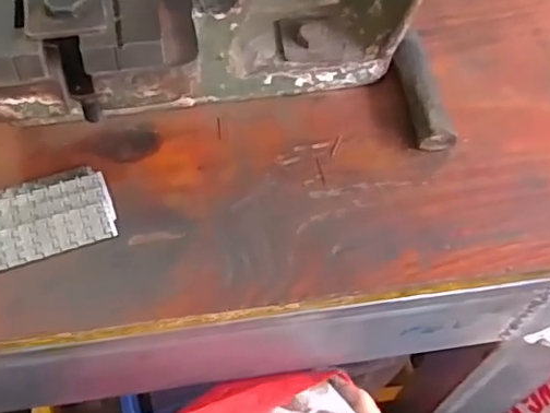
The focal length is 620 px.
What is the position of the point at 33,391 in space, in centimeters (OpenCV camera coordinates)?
(-14.8, 11.4, 37.3)

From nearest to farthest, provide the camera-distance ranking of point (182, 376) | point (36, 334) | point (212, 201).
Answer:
point (36, 334), point (212, 201), point (182, 376)

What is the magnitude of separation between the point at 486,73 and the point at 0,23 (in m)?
0.321

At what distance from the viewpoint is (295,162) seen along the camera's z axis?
15.52 inches

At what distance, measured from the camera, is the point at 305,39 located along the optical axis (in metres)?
0.414

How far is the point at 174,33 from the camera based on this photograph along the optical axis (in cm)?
34.1

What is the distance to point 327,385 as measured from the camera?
43.0 centimetres

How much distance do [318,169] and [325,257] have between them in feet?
0.204

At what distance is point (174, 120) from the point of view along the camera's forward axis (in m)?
0.408

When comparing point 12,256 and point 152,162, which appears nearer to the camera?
point 12,256

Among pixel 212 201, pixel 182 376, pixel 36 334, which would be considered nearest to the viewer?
pixel 36 334

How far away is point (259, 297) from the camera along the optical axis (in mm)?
342

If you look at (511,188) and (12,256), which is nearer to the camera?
(12,256)

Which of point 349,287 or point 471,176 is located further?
point 471,176

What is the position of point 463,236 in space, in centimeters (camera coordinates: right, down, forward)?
(11.1, 1.8, 37.3)

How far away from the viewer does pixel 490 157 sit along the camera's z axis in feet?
1.346

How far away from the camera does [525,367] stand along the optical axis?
1.745 feet

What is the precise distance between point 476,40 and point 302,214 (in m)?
0.208

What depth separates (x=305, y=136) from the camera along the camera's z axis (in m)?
0.408

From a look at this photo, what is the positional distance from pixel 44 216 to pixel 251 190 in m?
0.123

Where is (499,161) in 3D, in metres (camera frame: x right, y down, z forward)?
(0.145, -0.029, 0.410)

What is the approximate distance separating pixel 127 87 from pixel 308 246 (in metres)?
0.135
